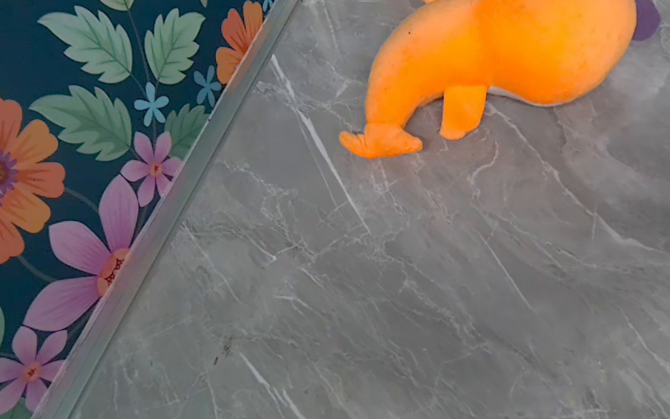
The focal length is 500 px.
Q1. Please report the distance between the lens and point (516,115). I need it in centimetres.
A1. Approximately 37.4 cm

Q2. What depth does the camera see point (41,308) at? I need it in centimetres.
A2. Approximately 41.5 cm

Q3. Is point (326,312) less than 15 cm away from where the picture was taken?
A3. Nope

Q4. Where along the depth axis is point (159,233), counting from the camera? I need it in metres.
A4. Approximately 0.422 m

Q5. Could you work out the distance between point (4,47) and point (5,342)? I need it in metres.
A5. Approximately 0.181 m

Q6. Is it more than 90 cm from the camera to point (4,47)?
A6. Nope

